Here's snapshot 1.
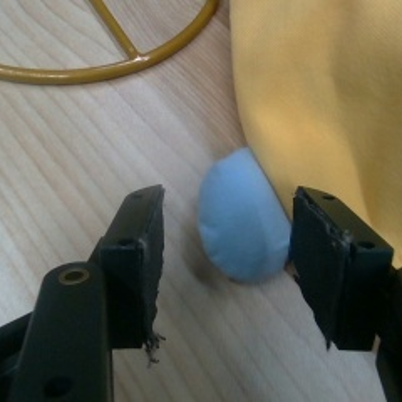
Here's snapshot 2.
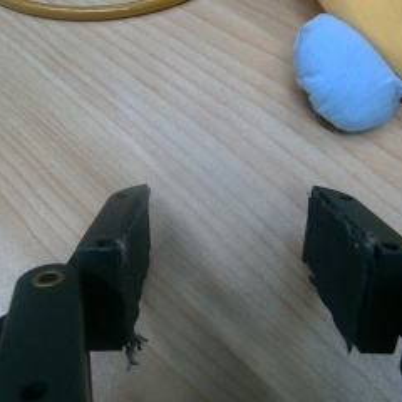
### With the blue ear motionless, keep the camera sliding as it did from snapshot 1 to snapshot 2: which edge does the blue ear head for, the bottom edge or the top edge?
The top edge

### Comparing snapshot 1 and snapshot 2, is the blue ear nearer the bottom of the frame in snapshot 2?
No

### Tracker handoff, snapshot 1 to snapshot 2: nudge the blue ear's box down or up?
Up

